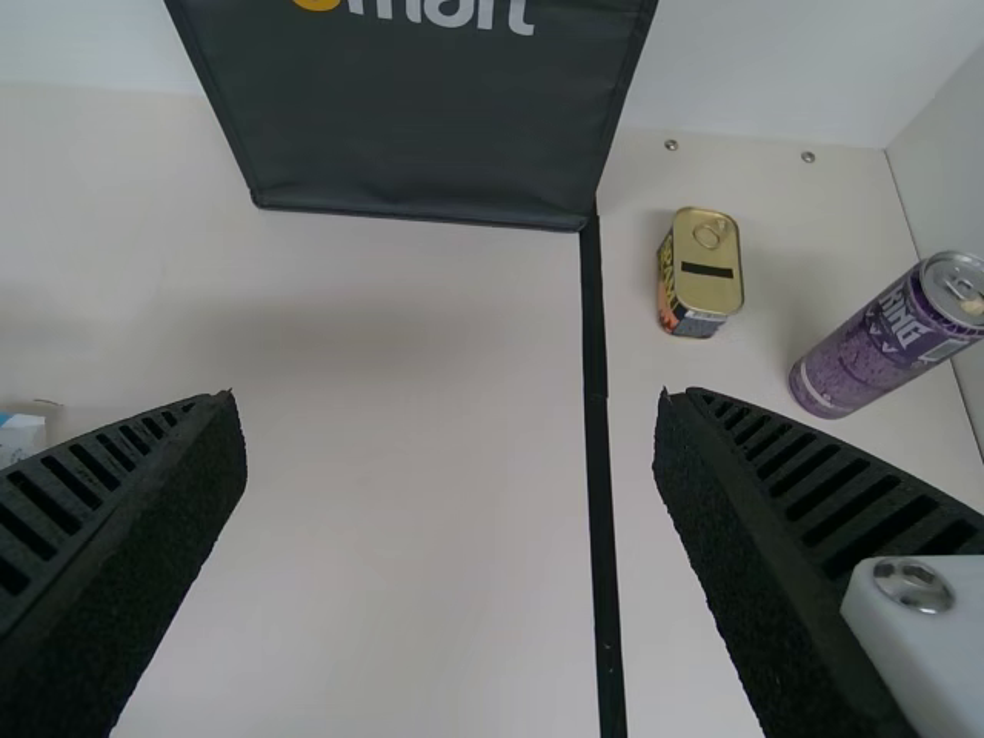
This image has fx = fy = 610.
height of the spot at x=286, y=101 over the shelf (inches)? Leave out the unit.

4.6

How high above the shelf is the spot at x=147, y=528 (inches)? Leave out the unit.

13.7

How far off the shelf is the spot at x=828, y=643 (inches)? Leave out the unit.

14.5

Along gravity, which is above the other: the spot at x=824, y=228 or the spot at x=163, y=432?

spot at x=163, y=432

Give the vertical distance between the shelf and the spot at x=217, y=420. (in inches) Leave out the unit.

13.1

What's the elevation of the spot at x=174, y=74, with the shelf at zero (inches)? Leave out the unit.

0.7

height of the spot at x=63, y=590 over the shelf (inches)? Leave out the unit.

14.1

